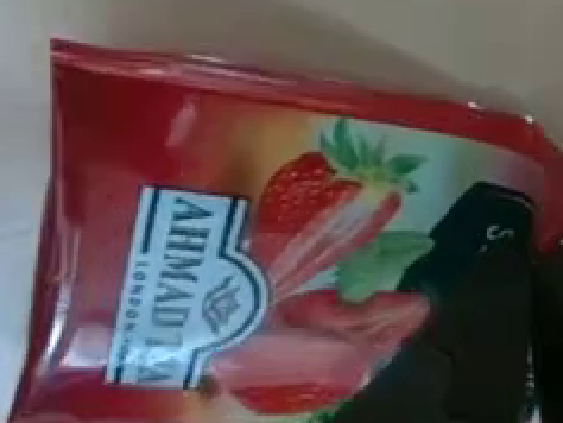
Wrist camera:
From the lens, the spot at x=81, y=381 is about twelve centimetres away.
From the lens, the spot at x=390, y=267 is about ten centimetres away.
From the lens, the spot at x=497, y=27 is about nine centimetres away.
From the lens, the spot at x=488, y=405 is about six centimetres away.
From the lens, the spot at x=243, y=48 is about nine centimetres away.
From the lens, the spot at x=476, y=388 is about six centimetres away.
